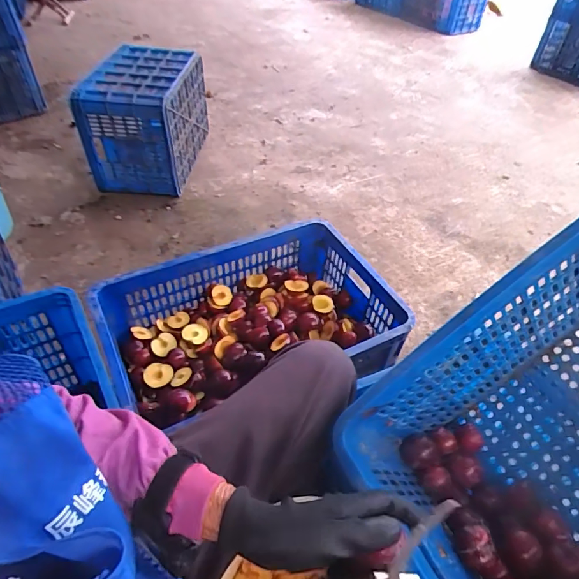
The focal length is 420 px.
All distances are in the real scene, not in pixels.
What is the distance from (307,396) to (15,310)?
601 mm

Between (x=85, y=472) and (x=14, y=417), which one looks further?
(x=85, y=472)

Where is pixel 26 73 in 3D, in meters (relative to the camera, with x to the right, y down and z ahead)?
(-1.191, -0.977, 1.914)

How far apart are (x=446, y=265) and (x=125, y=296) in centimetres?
97.5

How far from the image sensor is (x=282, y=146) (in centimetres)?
187.4

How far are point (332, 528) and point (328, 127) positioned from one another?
1947 millimetres

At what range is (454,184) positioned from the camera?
5.553 ft

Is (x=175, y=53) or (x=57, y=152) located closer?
(x=175, y=53)

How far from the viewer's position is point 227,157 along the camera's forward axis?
1.799m

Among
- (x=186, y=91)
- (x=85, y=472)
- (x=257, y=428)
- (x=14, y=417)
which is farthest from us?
(x=186, y=91)

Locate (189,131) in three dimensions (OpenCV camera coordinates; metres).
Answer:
(-0.379, -0.596, 1.596)

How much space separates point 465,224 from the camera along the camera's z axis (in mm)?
1504

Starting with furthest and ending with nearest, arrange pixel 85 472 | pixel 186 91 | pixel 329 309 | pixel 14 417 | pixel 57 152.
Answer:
pixel 57 152, pixel 186 91, pixel 329 309, pixel 85 472, pixel 14 417

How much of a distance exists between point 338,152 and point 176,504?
1.673m

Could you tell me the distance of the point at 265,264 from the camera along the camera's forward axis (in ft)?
3.270

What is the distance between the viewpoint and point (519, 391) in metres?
0.730

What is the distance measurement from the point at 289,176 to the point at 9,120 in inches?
52.01

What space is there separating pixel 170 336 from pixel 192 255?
17.6 centimetres

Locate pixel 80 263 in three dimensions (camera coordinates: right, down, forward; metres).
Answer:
(-0.638, -0.079, 1.292)

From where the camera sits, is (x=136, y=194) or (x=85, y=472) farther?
(x=136, y=194)

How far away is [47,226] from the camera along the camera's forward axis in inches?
56.26

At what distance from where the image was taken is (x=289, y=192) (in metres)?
1.638

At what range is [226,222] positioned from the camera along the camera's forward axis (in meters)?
1.477
